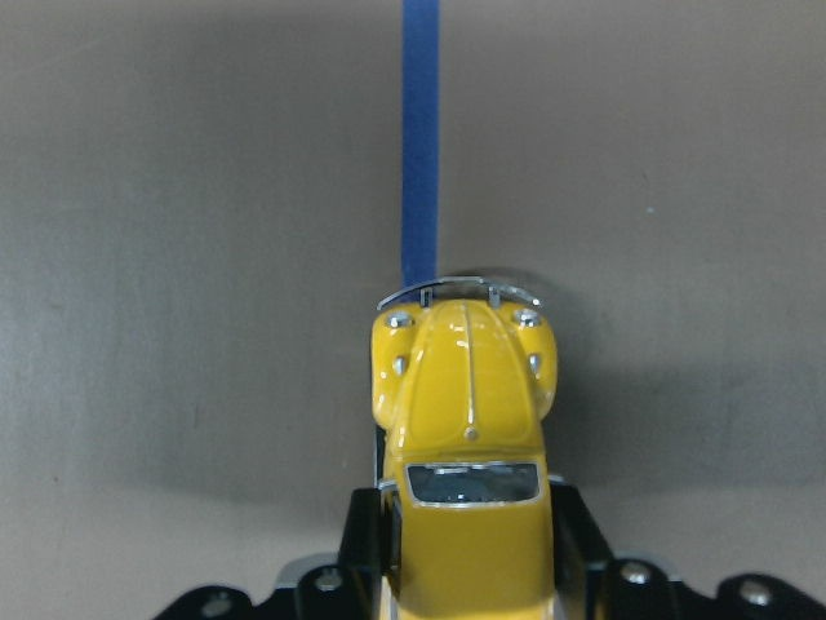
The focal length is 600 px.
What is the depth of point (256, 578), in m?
0.176
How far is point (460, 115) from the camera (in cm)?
16.8
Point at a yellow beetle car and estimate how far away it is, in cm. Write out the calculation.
Position in the image: (466, 351)
Opposite edges: (383, 448), (543, 448)
Size in pixels = 543 - 383 = 160 px
Real size: about 3.8 cm
Depth = focal length * real size / size in pixels = 600 * 3.8 / 160 = 14.2 cm
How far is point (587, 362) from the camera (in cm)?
17.6
